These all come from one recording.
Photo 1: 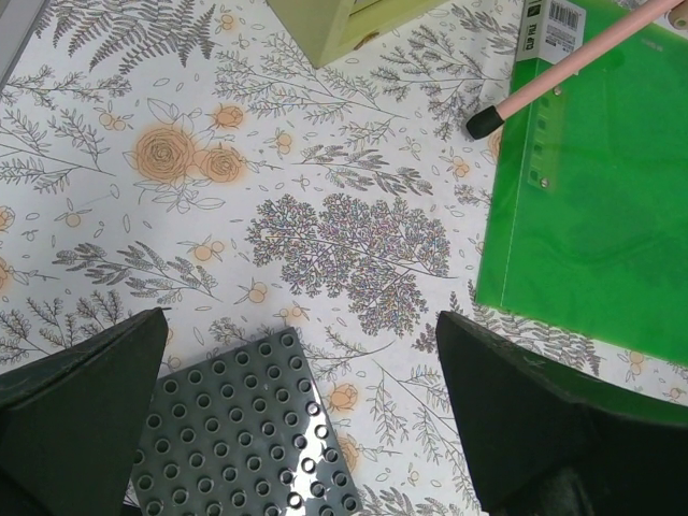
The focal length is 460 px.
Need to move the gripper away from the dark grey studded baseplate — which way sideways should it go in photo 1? right
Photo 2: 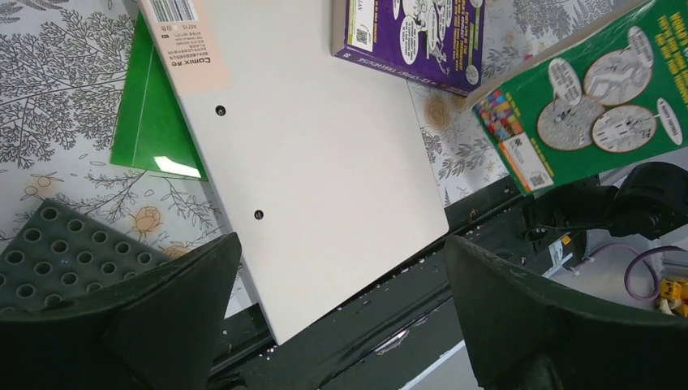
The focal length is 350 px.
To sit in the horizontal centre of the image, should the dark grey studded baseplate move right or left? right
